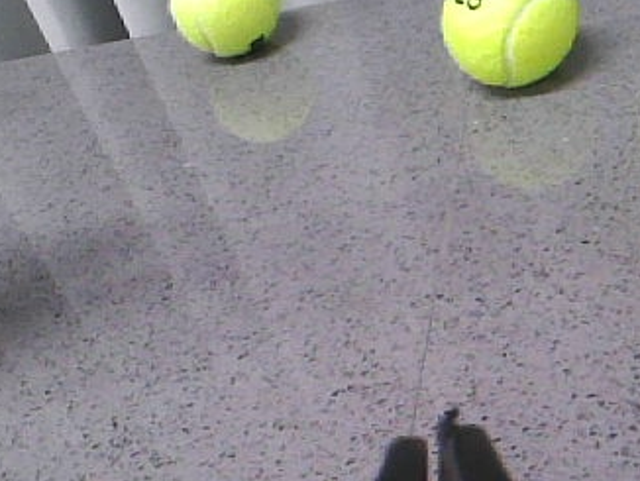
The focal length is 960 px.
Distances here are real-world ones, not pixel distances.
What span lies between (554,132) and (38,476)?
10.20 inches

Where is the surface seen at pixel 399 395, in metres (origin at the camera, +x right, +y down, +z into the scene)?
(0.027, 0.054, 0.333)

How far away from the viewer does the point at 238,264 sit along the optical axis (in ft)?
1.413

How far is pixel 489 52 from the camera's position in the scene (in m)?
0.452

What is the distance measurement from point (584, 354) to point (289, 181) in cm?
19.8

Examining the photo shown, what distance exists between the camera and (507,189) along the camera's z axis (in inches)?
16.23

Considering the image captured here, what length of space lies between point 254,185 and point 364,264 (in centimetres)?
10.2

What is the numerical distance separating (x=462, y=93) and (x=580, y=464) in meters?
0.252

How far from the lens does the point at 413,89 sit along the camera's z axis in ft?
1.685

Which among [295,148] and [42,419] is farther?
[295,148]

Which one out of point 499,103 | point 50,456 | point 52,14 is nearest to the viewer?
point 50,456

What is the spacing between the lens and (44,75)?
0.694 meters

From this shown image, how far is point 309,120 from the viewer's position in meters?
0.521

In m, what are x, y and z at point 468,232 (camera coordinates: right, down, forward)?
(0.061, -0.003, 0.396)

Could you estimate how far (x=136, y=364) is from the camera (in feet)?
1.299

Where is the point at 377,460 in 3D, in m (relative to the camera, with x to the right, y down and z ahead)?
(0.019, 0.071, 0.314)

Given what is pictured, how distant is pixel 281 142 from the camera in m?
0.510

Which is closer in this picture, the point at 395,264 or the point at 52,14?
the point at 395,264

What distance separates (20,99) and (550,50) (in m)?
0.373

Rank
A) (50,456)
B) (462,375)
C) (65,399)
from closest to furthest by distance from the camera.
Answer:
1. (462,375)
2. (50,456)
3. (65,399)

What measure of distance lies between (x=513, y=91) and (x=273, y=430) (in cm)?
22.9

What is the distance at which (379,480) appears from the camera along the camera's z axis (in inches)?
3.93
